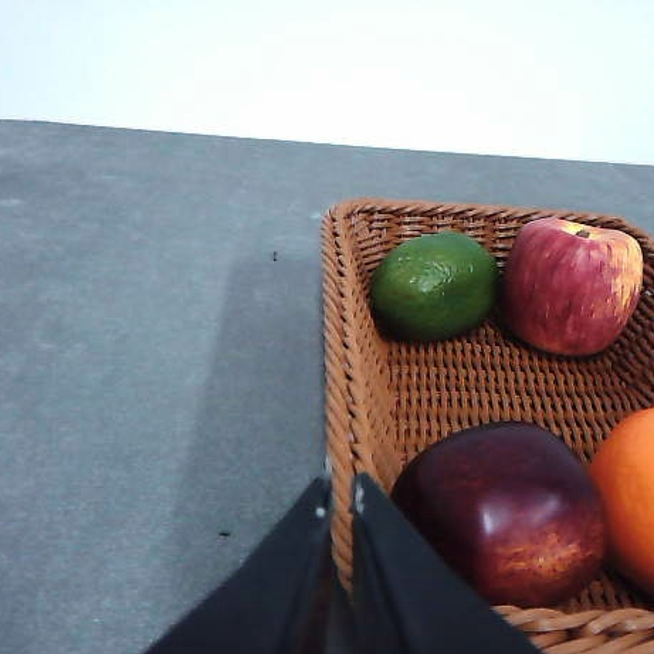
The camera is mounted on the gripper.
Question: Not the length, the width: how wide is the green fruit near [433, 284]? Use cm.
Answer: 7.1 cm

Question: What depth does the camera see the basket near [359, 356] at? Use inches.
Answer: 10.1 in

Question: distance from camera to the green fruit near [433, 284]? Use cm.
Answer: 33.3 cm

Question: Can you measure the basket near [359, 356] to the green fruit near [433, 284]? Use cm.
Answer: 9.4 cm

